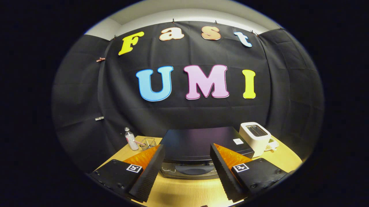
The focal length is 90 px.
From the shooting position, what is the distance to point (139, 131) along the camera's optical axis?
2.617 ft

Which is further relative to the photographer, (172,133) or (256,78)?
(256,78)

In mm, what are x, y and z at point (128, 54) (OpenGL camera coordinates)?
(-591, 616, -663)

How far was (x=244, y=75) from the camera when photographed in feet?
2.312

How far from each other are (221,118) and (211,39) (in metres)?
0.857

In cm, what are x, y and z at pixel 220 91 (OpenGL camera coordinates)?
(27.2, 15.6, -73.1)

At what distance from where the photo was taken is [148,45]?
25.59 inches

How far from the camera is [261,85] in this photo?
71.6cm

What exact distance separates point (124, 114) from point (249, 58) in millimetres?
1398

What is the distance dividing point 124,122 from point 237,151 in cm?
94.9

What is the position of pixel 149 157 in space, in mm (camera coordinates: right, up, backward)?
(-47, -72, -95)

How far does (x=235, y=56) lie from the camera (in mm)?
672

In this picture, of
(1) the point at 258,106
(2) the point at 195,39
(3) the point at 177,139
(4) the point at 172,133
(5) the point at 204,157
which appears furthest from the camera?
(1) the point at 258,106

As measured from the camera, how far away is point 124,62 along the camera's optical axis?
0.679 metres

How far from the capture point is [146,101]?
75.8 centimetres

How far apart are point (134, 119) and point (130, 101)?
18.5 cm

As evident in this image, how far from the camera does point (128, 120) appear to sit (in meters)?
0.767

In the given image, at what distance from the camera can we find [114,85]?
0.704 metres

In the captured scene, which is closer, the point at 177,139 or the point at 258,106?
the point at 177,139

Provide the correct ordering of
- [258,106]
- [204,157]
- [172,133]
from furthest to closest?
[258,106] > [172,133] > [204,157]

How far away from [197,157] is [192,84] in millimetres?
616

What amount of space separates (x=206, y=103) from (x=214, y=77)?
26.2 centimetres
